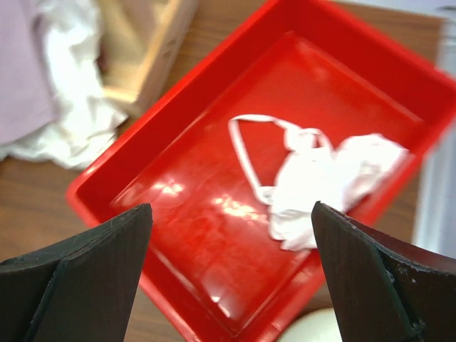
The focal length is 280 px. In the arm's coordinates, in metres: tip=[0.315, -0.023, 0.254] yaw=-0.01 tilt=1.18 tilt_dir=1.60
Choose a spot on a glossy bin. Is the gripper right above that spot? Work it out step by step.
Glossy bin: pixel (178, 178)
Where the gripper would land: (250, 242)
Error right in the image ~ -0.103 m
Error up in the image ~ 0.090 m
Image right, in the arm's axes = (cos(yaw), sin(yaw)) = (cos(-0.01), sin(-0.01)) = (1.000, -0.010)
Image up, in the arm's axes = (-sin(yaw), cos(yaw)) = (0.010, 1.000)
Move = error right * image right + error up * image up = -0.103 * (1.000, -0.010) + 0.090 * (0.010, 1.000) = (-0.102, 0.091) m
New position = tip + move = (0.315, -0.023) + (-0.102, 0.091) = (0.213, 0.068) m
Length of the move = sqrt((-0.102)**2 + 0.091**2) = 0.137 m
Lined up (within 0.02 m)? 0.137 >= 0.02, so no
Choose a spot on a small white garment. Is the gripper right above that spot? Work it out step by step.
Small white garment: pixel (313, 184)
Where the gripper would land: (250, 242)
Error right in the image ~ 0.079 m
Error up in the image ~ 0.062 m
Image right, in the arm's axes = (cos(yaw), sin(yaw)) = (cos(-0.01), sin(-0.01)) = (1.000, -0.010)
Image up, in the arm's axes = (-sin(yaw), cos(yaw)) = (0.010, 1.000)
Move = error right * image right + error up * image up = 0.079 * (1.000, -0.010) + 0.062 * (0.010, 1.000) = (0.080, 0.061) m
New position = tip + move = (0.315, -0.023) + (0.080, 0.061) = (0.395, 0.038) m
Length of the move = sqrt(0.080**2 + 0.061**2) = 0.101 m
Lined up (within 0.02 m)? 0.101 >= 0.02, so no
